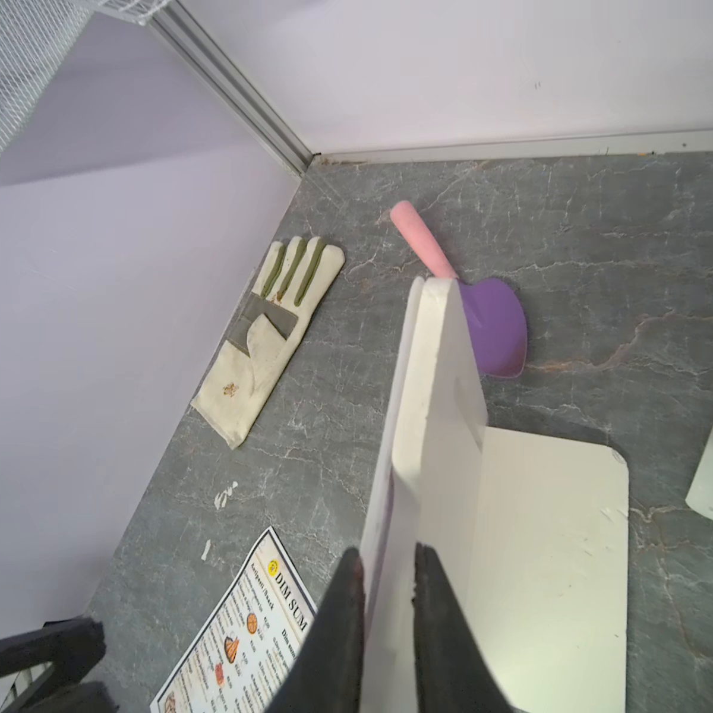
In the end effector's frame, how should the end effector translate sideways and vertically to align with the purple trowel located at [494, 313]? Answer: Right by 9.0 centimetres, down by 3.8 centimetres.
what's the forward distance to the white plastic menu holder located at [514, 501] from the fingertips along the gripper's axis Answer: Approx. 14.7 centimetres.
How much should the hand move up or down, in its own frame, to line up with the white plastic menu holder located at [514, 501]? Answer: Down by 13.1 centimetres.
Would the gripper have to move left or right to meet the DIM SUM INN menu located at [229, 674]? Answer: Left.
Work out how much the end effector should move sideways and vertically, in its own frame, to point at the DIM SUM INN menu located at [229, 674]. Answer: Left by 14.2 centimetres, down by 32.1 centimetres.
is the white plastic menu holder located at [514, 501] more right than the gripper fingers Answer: Yes.
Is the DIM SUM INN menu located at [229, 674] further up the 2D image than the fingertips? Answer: No.
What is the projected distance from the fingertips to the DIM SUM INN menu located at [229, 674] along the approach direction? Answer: Approx. 13.6 centimetres.
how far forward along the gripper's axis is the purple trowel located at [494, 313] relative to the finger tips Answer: Approx. 24.9 centimetres.
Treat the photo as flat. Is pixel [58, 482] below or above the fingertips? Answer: Above.
